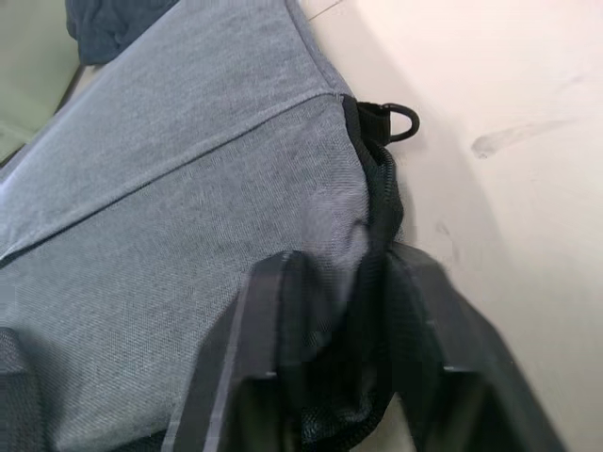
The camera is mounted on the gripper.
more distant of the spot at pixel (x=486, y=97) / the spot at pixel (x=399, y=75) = The spot at pixel (x=399, y=75)
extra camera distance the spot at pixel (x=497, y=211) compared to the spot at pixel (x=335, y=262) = 3.3 cm
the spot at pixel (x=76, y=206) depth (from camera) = 14.1 cm
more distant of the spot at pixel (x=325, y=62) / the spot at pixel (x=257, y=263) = The spot at pixel (x=325, y=62)
